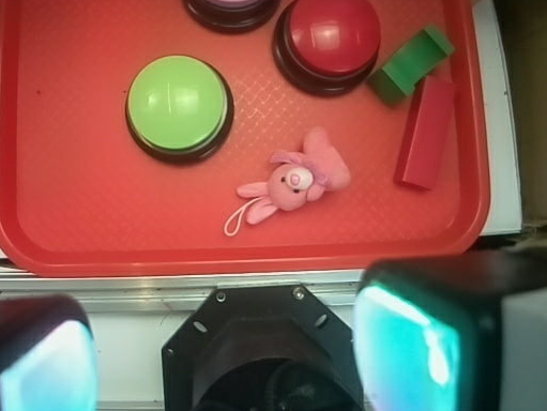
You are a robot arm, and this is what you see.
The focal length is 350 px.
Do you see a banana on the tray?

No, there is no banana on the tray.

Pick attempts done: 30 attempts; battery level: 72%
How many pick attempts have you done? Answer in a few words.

30 attempts

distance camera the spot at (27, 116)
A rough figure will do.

26 centimetres.

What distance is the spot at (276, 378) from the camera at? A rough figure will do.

20 centimetres.

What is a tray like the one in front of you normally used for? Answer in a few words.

Carrying or holding items

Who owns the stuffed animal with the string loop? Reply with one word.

Unknown

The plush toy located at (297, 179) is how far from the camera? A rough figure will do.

26 centimetres.

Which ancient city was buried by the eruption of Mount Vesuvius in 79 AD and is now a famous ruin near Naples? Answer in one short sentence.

Pompeii was buried by the eruption of Mount Vesuvius in 79 AD.

